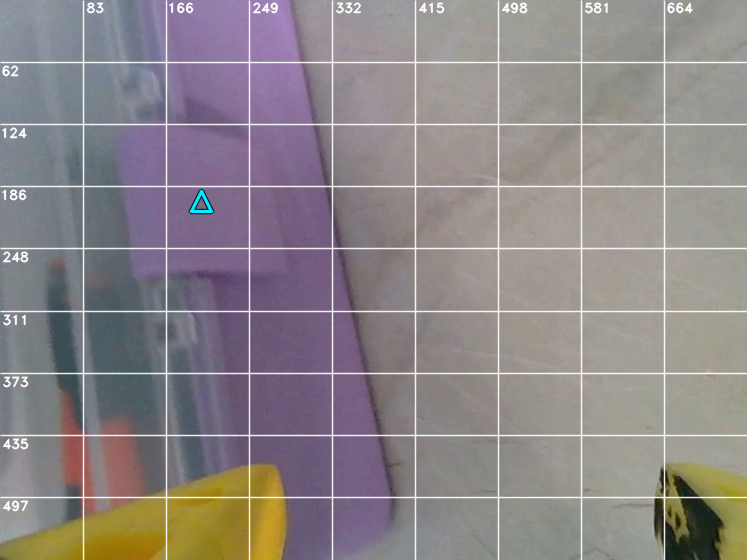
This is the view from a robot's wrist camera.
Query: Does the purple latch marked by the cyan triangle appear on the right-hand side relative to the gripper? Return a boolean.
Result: false
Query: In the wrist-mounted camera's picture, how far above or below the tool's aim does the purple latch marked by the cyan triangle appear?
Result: 1.3cm up
